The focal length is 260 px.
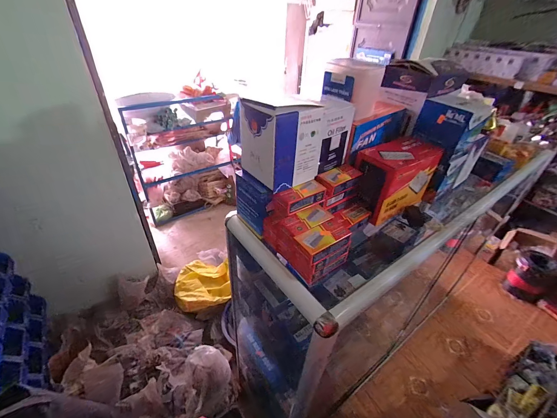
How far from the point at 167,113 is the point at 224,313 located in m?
1.582

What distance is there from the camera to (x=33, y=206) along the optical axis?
1.446m

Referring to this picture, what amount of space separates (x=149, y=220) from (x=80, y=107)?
1187 mm

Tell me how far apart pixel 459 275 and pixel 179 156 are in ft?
9.395

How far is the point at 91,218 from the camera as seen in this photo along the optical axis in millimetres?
1596

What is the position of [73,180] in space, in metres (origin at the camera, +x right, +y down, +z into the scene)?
(-1.197, -0.169, 1.511)

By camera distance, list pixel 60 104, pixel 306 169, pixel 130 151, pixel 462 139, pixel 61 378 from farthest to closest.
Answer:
pixel 130 151, pixel 60 104, pixel 61 378, pixel 462 139, pixel 306 169

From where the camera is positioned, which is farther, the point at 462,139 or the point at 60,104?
the point at 60,104

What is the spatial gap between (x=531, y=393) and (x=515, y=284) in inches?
42.71

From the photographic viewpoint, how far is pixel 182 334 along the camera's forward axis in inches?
57.72

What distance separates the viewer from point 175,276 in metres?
1.737

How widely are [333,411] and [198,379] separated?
0.705m

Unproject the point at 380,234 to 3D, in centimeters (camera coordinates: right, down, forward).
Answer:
(30.8, 7.5, 78.0)

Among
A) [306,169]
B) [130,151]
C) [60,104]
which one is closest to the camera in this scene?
[306,169]

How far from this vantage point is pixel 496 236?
2.217m

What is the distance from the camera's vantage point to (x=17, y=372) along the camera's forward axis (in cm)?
93.8

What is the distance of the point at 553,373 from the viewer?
4.557 feet

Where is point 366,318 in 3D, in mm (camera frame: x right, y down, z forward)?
(547, 682, 1607)

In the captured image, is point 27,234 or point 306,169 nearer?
point 306,169

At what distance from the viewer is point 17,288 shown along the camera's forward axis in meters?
1.134

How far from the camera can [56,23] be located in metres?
1.135

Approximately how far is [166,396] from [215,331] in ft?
1.270

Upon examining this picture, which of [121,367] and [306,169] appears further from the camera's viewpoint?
[121,367]
